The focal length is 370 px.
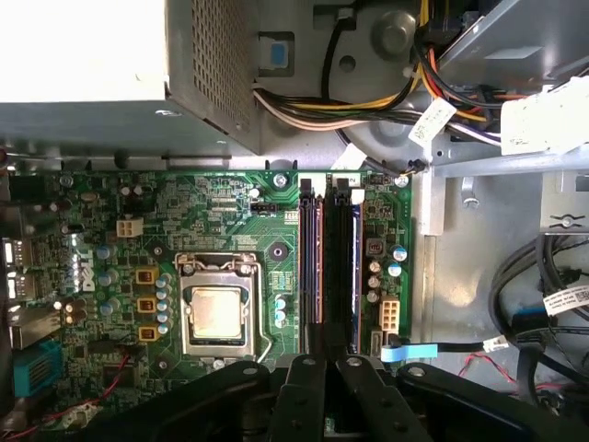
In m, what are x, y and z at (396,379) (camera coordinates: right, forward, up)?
(0.030, 0.108, -0.046)

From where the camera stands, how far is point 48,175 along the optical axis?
0.22 m

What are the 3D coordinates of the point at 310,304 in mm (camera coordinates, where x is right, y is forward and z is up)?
(9, 220, -48)

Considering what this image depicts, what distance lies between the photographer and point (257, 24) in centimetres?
21.3

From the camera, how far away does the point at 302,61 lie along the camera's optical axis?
8.65 inches

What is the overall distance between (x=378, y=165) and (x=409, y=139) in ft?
0.10

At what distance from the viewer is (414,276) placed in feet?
0.77

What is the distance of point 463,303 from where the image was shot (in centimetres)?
24.2

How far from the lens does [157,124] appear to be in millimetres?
108

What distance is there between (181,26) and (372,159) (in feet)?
0.49

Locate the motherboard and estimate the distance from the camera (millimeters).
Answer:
(230, 213), 222 millimeters

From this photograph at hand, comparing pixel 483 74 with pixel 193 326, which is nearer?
pixel 483 74

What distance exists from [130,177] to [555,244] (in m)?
0.26

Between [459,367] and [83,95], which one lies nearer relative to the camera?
[83,95]

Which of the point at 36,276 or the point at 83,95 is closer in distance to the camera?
the point at 83,95

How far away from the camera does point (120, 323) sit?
23.3cm

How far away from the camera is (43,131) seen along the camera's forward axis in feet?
0.39

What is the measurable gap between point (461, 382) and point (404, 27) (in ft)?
0.67

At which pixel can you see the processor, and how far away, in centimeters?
(216, 313), 22.4 centimeters
